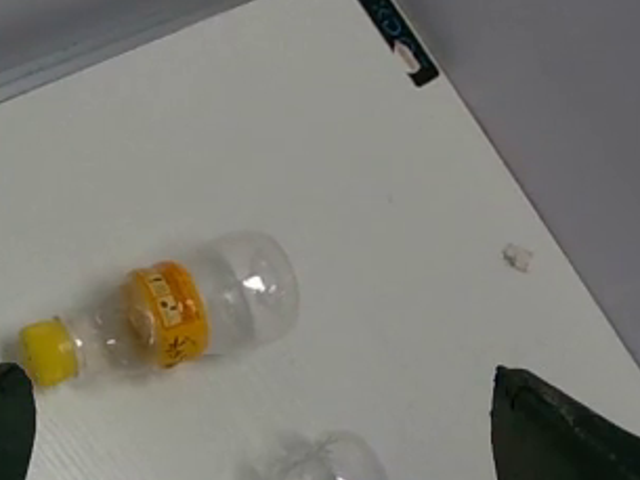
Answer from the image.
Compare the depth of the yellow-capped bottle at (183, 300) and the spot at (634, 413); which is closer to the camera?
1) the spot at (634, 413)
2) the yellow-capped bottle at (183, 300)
2
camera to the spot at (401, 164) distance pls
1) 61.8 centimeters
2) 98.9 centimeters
1
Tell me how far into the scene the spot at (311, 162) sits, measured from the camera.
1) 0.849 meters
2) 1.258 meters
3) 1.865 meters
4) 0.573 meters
4
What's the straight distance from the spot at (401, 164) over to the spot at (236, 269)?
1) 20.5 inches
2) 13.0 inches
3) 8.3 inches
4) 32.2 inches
3
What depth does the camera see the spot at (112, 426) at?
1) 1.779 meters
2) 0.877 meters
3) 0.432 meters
3
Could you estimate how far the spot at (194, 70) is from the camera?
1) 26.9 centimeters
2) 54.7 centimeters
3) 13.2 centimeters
2
